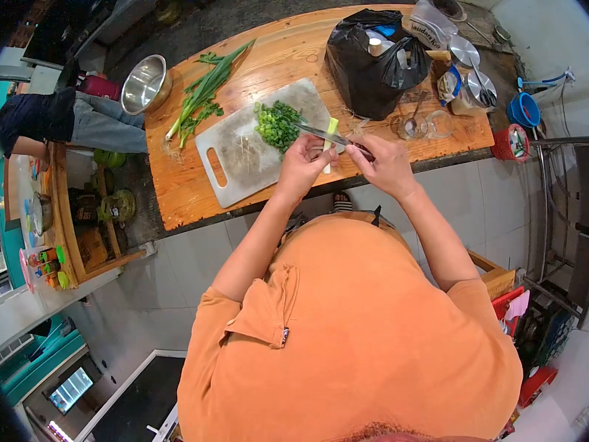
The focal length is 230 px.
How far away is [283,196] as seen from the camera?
1.203 ft

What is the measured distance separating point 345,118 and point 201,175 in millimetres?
462

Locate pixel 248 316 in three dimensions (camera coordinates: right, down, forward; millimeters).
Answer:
(-52, 105, 232)

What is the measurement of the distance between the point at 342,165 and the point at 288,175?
278 millimetres

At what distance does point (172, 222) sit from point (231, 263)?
0.457 meters

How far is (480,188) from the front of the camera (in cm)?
116.1

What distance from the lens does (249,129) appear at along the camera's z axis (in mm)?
607

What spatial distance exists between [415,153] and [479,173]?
1.085m

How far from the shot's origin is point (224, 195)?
25.55 inches

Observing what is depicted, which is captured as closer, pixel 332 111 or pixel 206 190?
pixel 332 111

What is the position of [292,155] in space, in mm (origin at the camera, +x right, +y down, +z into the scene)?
(-4, -111, 375)

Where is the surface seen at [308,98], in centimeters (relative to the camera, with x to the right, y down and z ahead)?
(3.5, -34.6, 57.2)

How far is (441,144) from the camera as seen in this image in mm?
541

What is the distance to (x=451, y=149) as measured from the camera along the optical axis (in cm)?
54.0

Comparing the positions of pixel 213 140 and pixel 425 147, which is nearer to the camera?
pixel 425 147

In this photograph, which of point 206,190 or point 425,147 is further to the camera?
point 206,190

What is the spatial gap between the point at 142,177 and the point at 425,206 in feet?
6.388

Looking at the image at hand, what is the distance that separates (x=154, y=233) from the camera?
1644mm

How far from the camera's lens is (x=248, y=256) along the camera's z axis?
1.209 ft

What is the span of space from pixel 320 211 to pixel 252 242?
921 millimetres

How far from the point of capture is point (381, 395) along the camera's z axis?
0.459 feet
